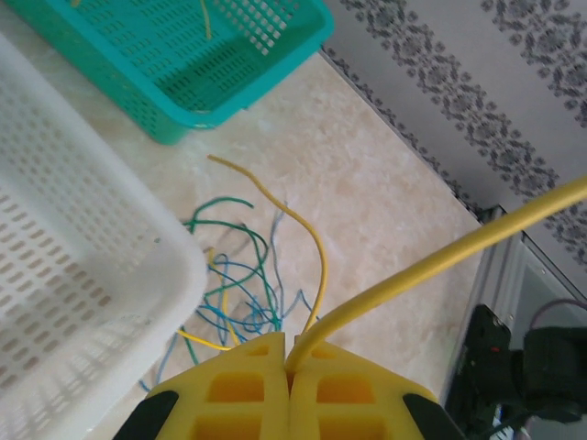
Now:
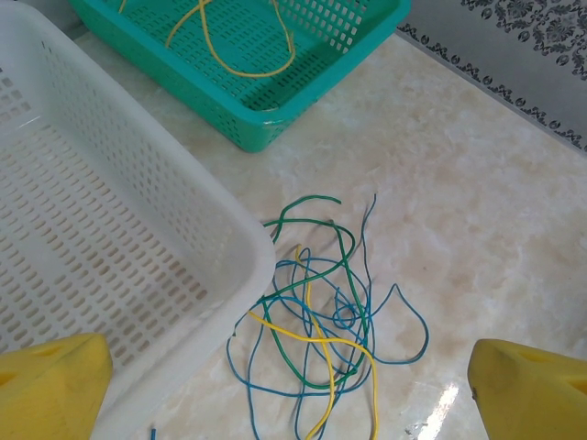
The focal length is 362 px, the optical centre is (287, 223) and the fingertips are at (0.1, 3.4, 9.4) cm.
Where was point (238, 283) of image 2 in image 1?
[161, 297]
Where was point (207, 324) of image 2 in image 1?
[134, 347]
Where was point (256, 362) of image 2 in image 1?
[165, 371]
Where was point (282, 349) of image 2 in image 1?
[195, 357]
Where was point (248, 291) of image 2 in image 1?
[179, 309]
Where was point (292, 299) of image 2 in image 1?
[203, 305]
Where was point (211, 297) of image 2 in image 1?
[117, 304]
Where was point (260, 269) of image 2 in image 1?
[191, 285]
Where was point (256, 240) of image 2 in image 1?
[188, 255]
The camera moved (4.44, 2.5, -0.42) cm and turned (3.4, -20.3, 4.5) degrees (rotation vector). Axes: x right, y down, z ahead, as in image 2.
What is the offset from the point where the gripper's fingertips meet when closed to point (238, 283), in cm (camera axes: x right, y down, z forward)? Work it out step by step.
In image 1: (161, 297)
Lens distortion: small
Without the rotation = (161, 297) rotated by (-3.4, 20.3, -4.5) degrees = (300, 320)
Disparity in x = 300 − 238 = 62 px
Pixels from centre = 300 − 287 = 13 px
Depth = (focal length × move right − pixels from centre × move ahead) / disparity = (362 × 4.44 − 13 × (-0.42)) / 62 = (1607.28 − (-5.46)) / 62 = 1612.74 / 62 = 26.0 cm
Right of the camera = (x − centre x) × depth / focal length = (238 − 287) × 26.0 / 362 = -3.5 cm
Down from the camera = (y − centre y) × depth / focal length = (283 − 223) × 26.0 / 362 = 4.3 cm
Offset = (right, down, depth) − fingertips = (-3.5, 4.3, 26.0) − (0.1, 3.4, 9.4) = (-3.6, 0.9, 16.6) cm
Would the fingertips close on that exact spot? no
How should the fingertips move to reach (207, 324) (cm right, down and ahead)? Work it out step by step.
In image 1: (134, 347)
Lens distortion: small
Without the rotation = (134, 347) rotated by (-3.4, 20.3, -4.5) degrees = (279, 368)
Disparity in x = 279 − 207 = 72 px
Pixels from centre = 279 − 287 = -8 px
Depth = (focal length × move right − pixels from centre × move ahead) / disparity = (362 × 4.44 − (-8) × (-0.42)) / 72 = (1607.28 − 3.36) / 72 = 1603.92 / 72 = 22.3 cm
Right of the camera = (x − centre x) × depth / focal length = (207 − 287) × 22.3 / 362 = -4.9 cm
Down from the camera = (y − centre y) × depth / focal length = (324 − 223) × 22.3 / 362 = 6.2 cm
Offset = (right, down, depth) − fingertips = (-4.9, 6.2, 22.3) − (0.1, 3.4, 9.4) = (-5.0, 2.8, 12.9) cm
Would the fingertips close on that exact spot? no
